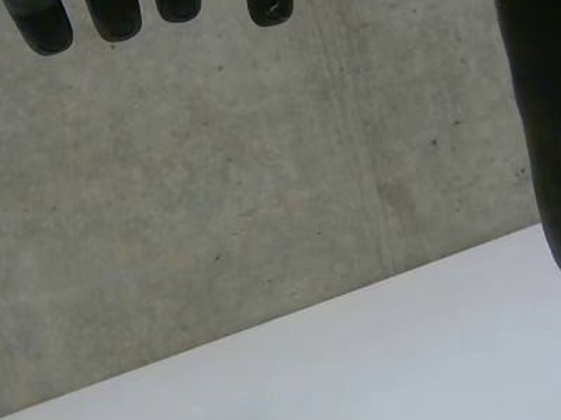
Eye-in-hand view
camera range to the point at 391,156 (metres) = 0.702
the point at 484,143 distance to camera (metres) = 0.722
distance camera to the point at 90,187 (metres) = 0.642
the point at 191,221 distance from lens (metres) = 0.671
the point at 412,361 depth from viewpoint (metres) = 0.530
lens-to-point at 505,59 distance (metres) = 0.707
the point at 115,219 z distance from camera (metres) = 0.654
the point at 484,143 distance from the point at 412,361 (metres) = 0.333
